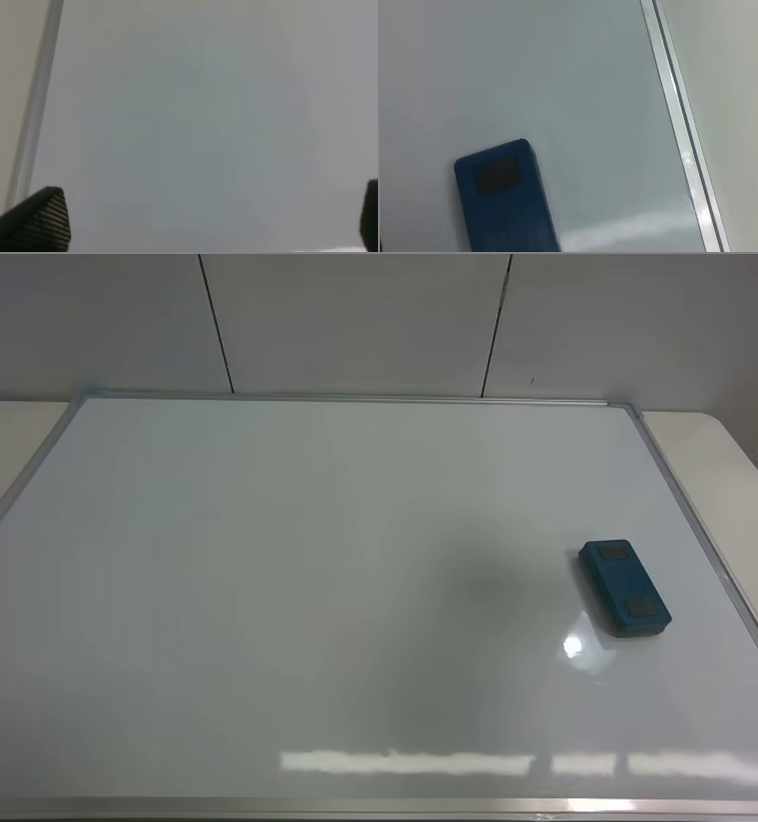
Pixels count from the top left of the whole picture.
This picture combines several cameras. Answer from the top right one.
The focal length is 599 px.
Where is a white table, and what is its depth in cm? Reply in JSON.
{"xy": [744, 6], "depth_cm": 50.2}
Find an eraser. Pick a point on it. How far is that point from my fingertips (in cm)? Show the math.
Where the fingertips would meet: at (636, 224), depth ≈ 12.0 cm
Eraser: at (510, 220), depth ≈ 40.7 cm
Forward = object depth − fingertip depth = 40.7 − 12.0 = 28.7 cm
Right of the fingertips ≈ -7.4 cm
Down from the fingertips ≈ 7.1 cm
Straight-line distance = √(forward² + right² + down²) = √(28.7² + (-7.4)² + 7.1²) = 30.5 cm
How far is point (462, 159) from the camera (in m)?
0.42
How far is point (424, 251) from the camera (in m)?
0.42
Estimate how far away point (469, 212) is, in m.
0.41
